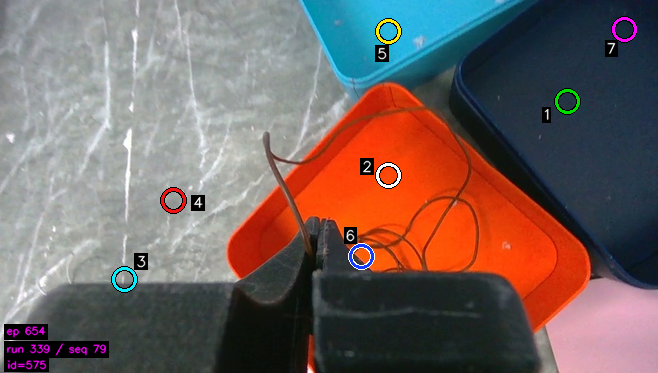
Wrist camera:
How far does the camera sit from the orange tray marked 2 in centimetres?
28.5 centimetres
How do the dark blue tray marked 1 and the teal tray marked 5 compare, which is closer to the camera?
the dark blue tray
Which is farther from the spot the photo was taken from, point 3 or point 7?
point 3
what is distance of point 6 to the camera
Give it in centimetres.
28.4 centimetres
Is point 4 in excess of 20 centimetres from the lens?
yes
